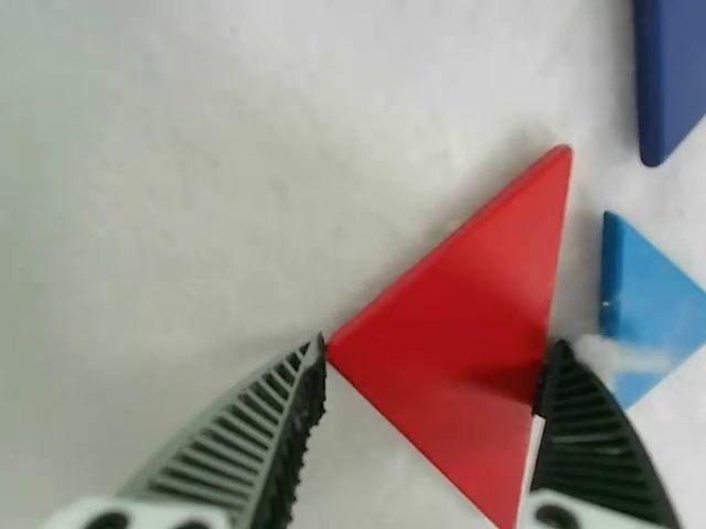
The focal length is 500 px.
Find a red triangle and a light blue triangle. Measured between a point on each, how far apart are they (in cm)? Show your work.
Red triangle: at (463, 353), depth: about 11.4 cm
Light blue triangle: at (640, 299), depth: about 10.7 cm
Offset across the image: about 3.8 cm
Depth offset = 11.4 - 10.7 = 0.7 cm
Distance = sqrt(offset across the image^2 + depth offset^2) = sqrt(3.8^2 + 0.7^2) = 3.9 cm
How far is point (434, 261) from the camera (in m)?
0.108
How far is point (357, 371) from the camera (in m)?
0.115
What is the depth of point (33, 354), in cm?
12.8
